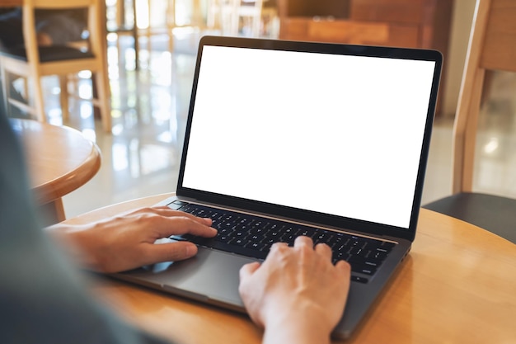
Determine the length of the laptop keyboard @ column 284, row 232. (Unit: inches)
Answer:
roughly 9.5in
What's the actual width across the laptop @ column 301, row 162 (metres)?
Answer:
roughly 0.349m
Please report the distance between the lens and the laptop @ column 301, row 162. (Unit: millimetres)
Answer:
roughly 1044mm
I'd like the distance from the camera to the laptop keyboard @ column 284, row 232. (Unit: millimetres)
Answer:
roughly 985mm
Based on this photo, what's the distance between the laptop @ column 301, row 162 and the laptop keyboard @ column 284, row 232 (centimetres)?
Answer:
roughly 10.0cm
